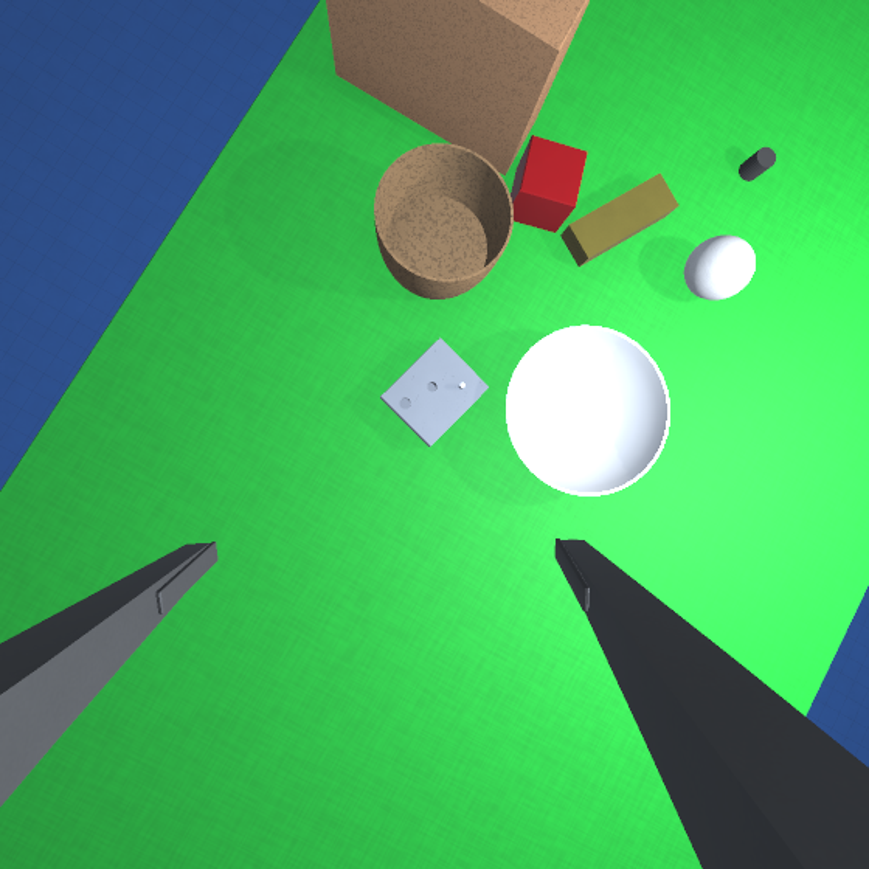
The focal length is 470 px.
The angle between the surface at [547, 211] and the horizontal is 90 deg.
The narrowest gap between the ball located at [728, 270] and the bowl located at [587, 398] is 8 cm.
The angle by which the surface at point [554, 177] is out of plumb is 90 deg.
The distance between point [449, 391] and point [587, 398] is 13 cm.
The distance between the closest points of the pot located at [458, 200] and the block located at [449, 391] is 3 cm.
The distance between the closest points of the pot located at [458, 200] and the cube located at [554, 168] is 2 cm.
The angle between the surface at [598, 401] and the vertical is 89 deg.
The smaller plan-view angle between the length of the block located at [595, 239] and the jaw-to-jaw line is 30 deg.
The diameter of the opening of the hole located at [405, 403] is 1 cm.
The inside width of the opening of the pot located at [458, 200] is 11 cm.
